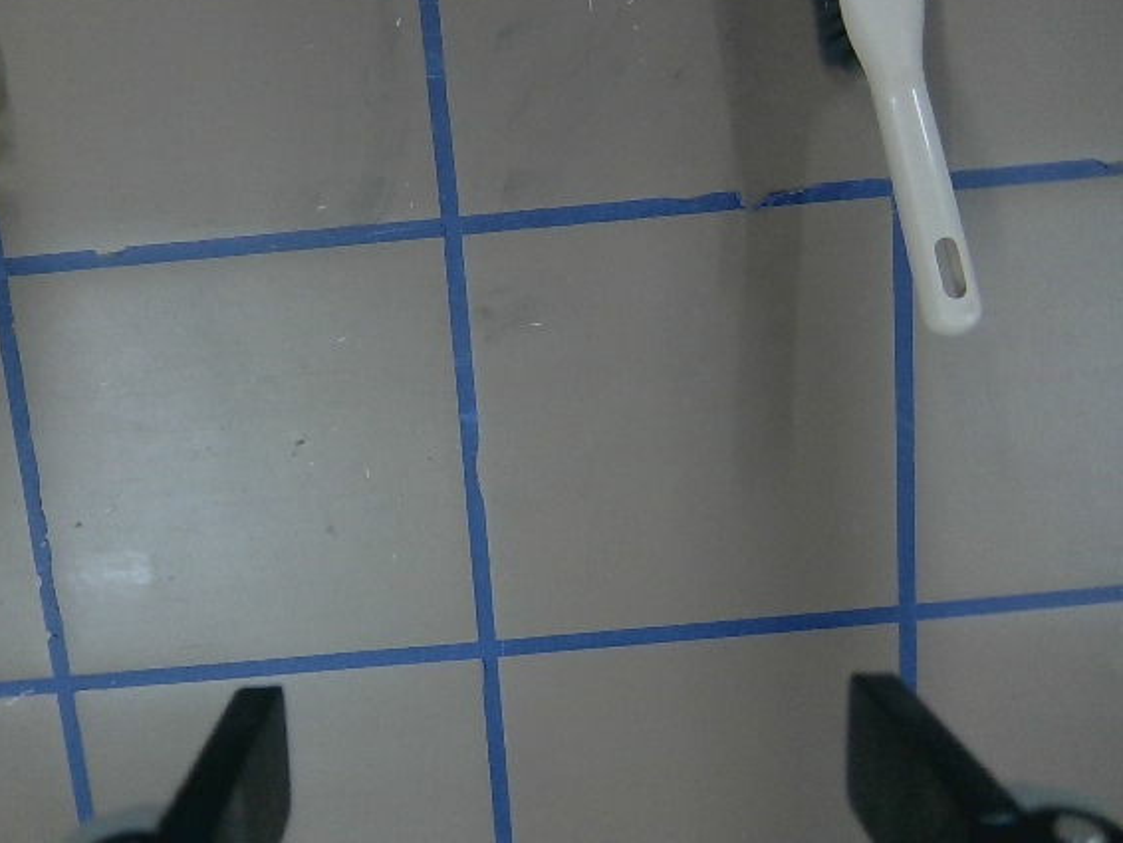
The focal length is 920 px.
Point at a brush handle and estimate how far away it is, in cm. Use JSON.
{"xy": [939, 258], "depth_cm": 41.3}
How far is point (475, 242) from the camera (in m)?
0.489
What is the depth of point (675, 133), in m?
0.481
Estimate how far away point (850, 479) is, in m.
0.509
